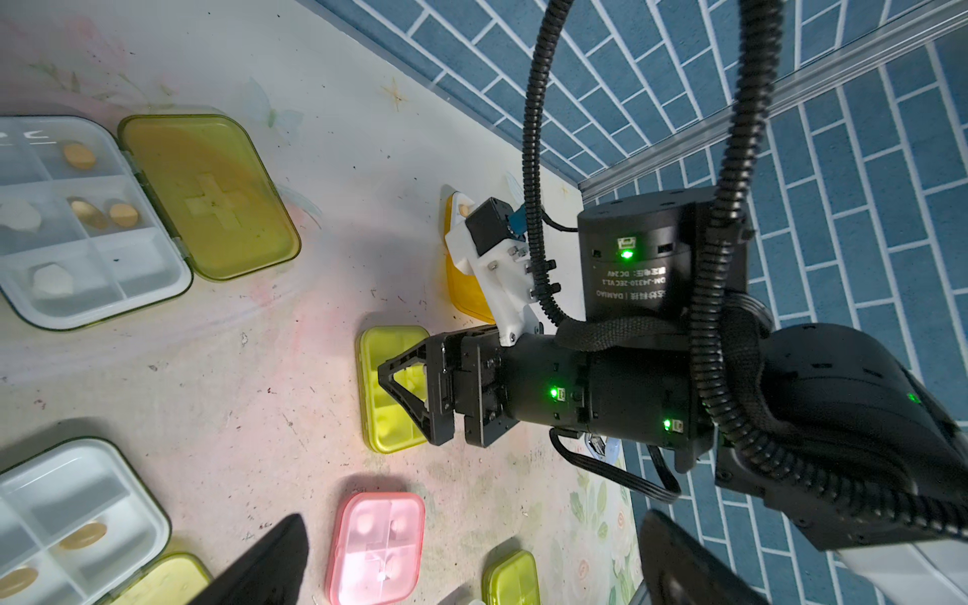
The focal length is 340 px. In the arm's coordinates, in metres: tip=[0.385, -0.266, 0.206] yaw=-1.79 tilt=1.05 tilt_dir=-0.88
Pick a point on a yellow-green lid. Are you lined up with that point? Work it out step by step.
Yellow-green lid: at (209, 185)
Going straight down, the gripper lands at: (256, 469)
Offset right in the image ≈ -0.057 m
Offset up in the image ≈ 0.169 m
Image right, in the arm's axes = (cos(yaw), sin(yaw)) = (cos(-1.79), sin(-1.79)) = (-0.217, -0.976)
Image up, in the arm's axes = (-sin(yaw), cos(yaw)) = (0.976, -0.217)
Move = offset right × image right + offset up × image up = -0.057 × (-0.217, -0.976) + 0.169 × (0.976, -0.217) = (0.177, 0.019) m
New position = tip + move = (0.385, -0.266) + (0.177, 0.019) = (0.562, -0.247) m
Length of the move = √(0.177² + 0.019²) = 0.178 m
Lined up (within 0.02 m)? 0.178 ≥ 0.02, so no
